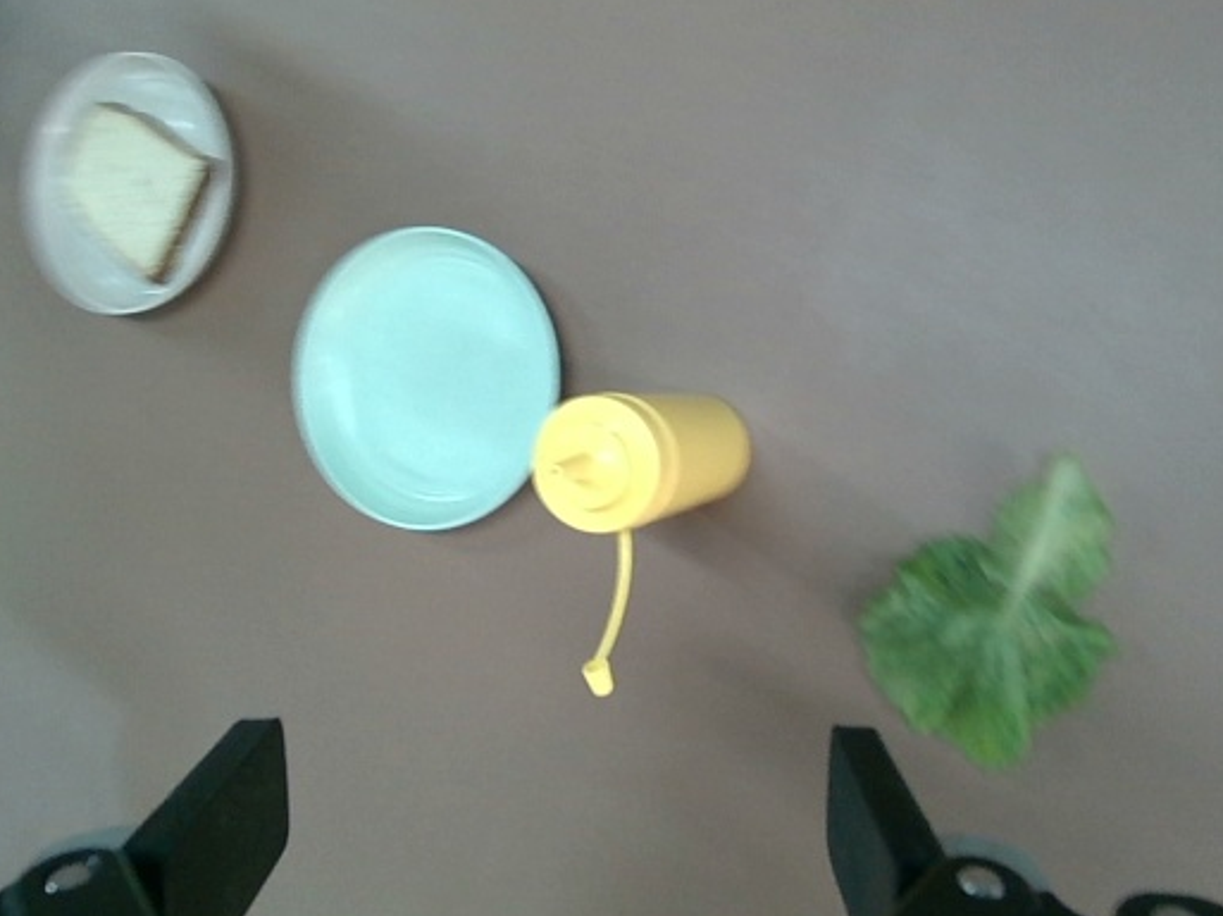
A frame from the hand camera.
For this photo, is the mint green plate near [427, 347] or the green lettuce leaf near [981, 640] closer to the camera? green lettuce leaf
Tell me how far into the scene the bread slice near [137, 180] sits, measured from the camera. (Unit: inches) 27.7
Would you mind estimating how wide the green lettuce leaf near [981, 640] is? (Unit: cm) 10.6
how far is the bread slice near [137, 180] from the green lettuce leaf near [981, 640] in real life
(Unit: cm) 67.6
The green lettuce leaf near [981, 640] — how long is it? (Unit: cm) 15.4
